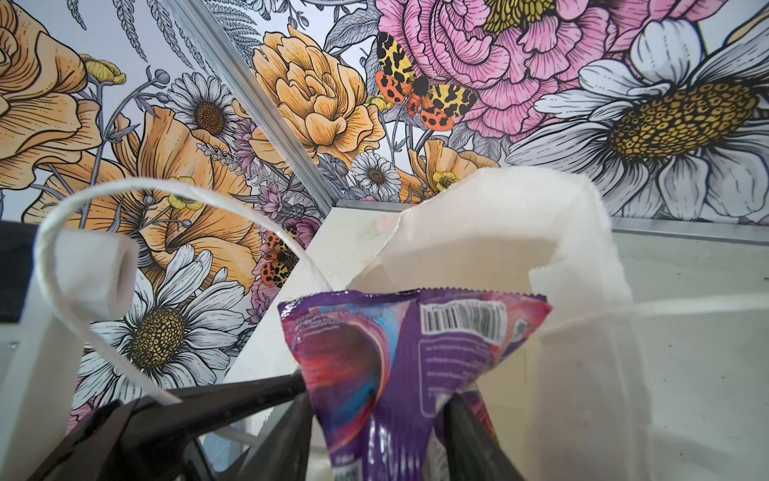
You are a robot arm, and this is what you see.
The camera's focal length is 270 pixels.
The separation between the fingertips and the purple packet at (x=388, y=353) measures 2 cm.
